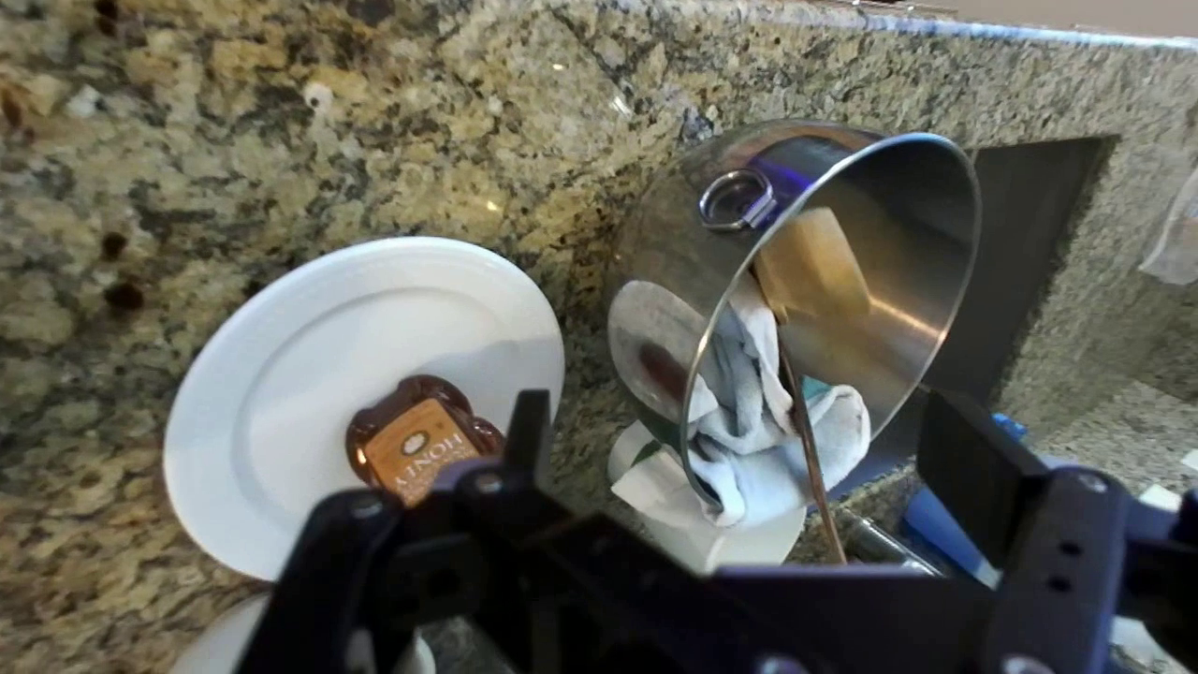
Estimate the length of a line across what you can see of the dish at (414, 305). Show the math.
Real span ≈ 18.1 cm
Edge pixels: (169, 493), (529, 278)
Apparent span = √((529 − 169)² + (493 − 278)²) = 419 px
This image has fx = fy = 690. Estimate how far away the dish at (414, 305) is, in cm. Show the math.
Distance = focal length × real span / apparent span = 690 × 18.1 / 419 = 29.8 cm
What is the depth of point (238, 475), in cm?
30.1
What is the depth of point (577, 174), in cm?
34.8
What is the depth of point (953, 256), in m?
0.37
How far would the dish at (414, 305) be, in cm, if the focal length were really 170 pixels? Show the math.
Distance = focal length × real span / apparent span = 170 × 18.1 / 419 = 7.3 cm
